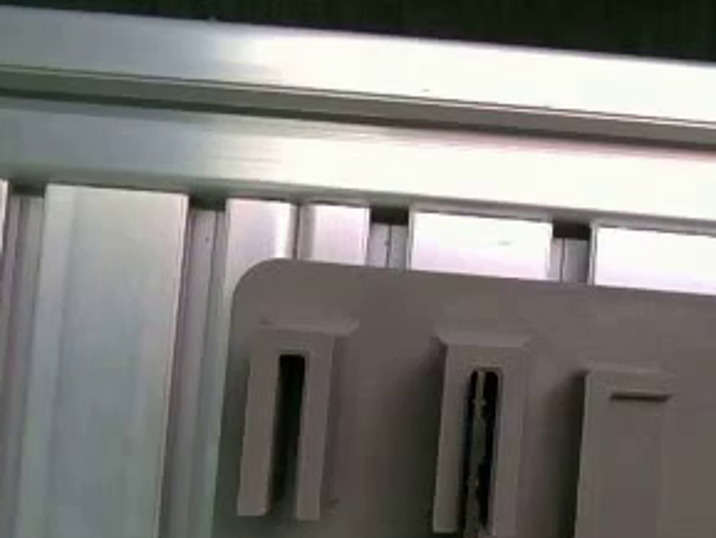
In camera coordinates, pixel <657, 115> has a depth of 211 mm.
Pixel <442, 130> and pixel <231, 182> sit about 47 mm from each other.
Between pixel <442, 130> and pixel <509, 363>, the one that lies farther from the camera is pixel <442, 130>.
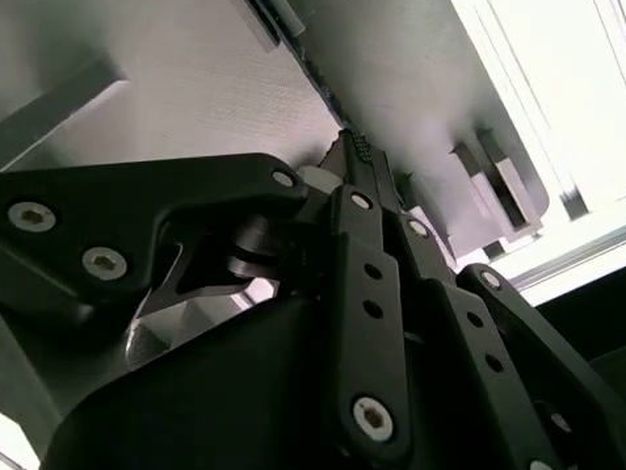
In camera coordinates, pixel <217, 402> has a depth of 68 mm.
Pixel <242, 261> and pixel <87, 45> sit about 123 mm from each other.
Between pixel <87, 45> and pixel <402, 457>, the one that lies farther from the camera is pixel <87, 45>.
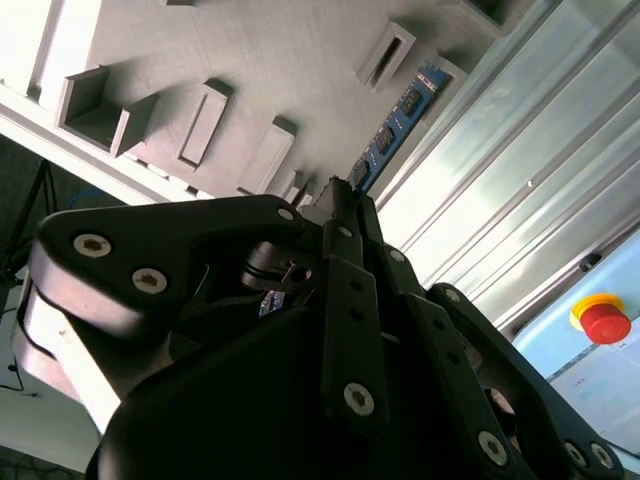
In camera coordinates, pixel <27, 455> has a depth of 1841 mm.
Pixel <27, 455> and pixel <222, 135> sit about 2319 mm from each other.
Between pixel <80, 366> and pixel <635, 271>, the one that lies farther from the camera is pixel <635, 271>.
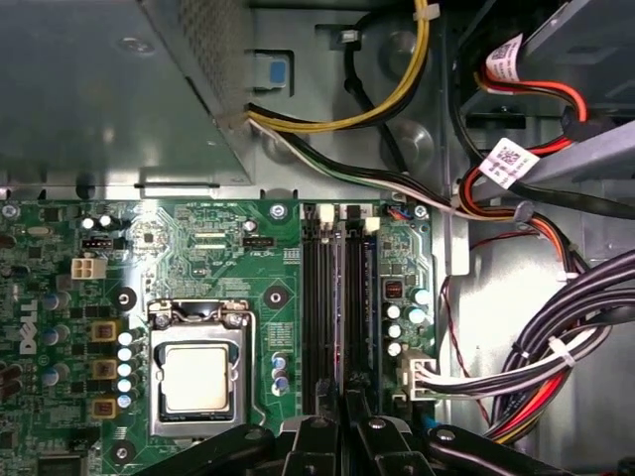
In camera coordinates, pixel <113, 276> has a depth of 195 mm.
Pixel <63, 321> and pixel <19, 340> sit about 23 mm from each other.
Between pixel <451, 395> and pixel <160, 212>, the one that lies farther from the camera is pixel <160, 212>.
